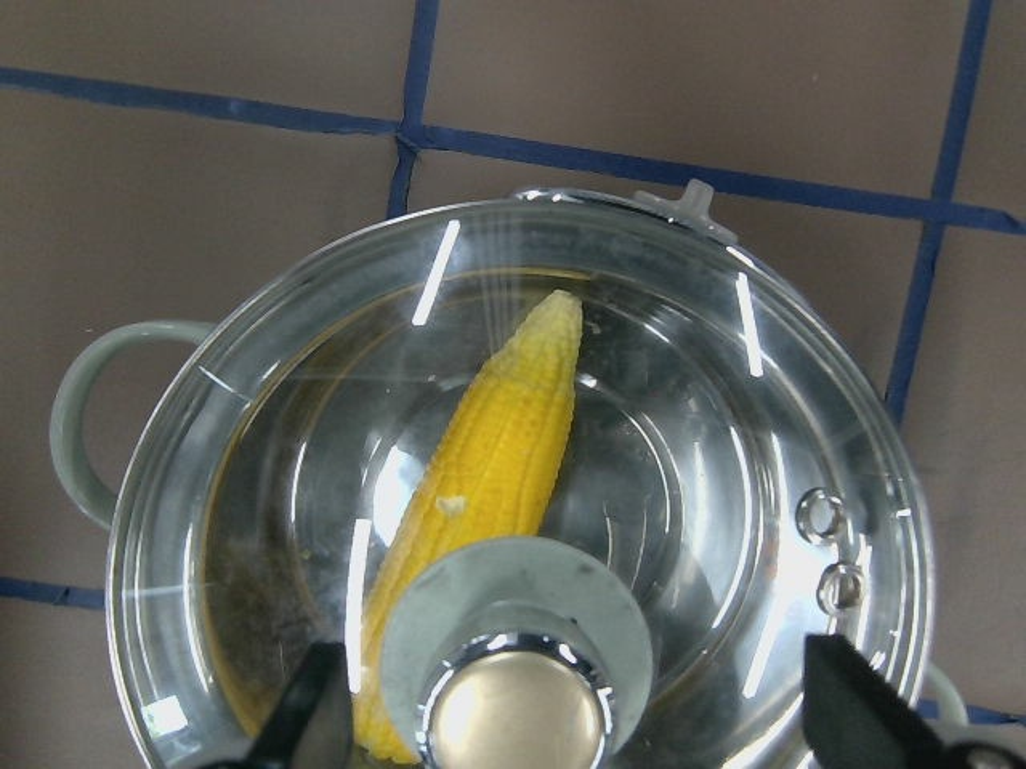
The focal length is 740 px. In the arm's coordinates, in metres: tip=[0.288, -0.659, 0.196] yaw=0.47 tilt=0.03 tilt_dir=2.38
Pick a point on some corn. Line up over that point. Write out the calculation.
Corn: at (489, 433)
Spot straight below the gripper: (571, 647)
Gap right in the picture ≈ -0.023 m
Gap up in the picture ≈ 0.035 m
Picture right, in the arm's axes = (cos(yaw), sin(yaw)) = (cos(0.47), sin(0.47)) = (0.892, 0.453)
Picture up, in the arm's axes = (-sin(yaw), cos(yaw)) = (-0.453, 0.892)
Move = gap right × picture right + gap up × picture up = -0.023 × (0.892, 0.453) + 0.035 × (-0.453, 0.892) = (-0.036, 0.021) m
Target = tip + move = (0.288, -0.659) + (-0.036, 0.021) = (0.252, -0.638) m
Length of the move = √((-0.036)² + 0.021²) = 0.042 m
Lined up to begin with (within 0.02 m)? 0.042 ≥ 0.02, so no
